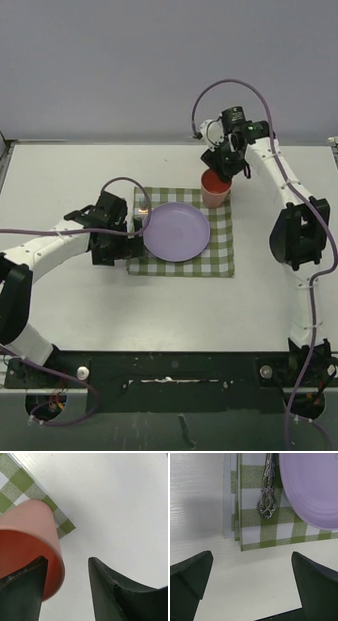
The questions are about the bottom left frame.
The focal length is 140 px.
Prompt: Please find the distance between the salmon cup near (x=8, y=551) and the gripper's fingertips. Roughly is fine.
Response: The salmon cup near (x=8, y=551) is located 8 cm from the end effector's fingertips.

